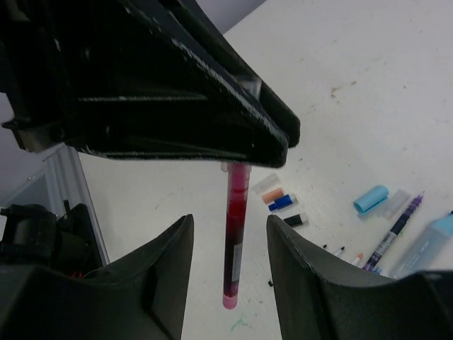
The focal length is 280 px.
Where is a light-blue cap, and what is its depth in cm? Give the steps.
Pixel: (376, 196)
Edge pixels: (356, 210), (387, 189)
Size in the image = √((387 - 356)² + (210 - 189)²) = 37 px
Real size ≈ 4.3 cm
Distance from the camera = focal length · real size / size in the image = 280 · 4.3 / 37 = 32.5 cm
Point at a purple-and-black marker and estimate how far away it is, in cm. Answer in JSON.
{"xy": [401, 222], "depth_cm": 32.1}
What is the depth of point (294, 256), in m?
0.09
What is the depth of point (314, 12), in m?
0.53
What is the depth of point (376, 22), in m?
0.46
